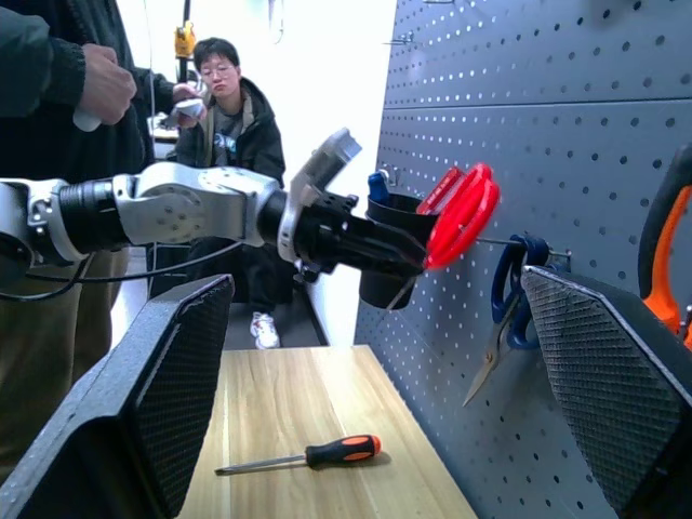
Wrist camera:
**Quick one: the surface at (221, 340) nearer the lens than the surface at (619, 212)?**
Yes

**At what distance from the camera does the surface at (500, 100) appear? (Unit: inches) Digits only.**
15.8

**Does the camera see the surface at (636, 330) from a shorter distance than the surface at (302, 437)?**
Yes

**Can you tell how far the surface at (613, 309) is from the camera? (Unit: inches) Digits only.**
2.8

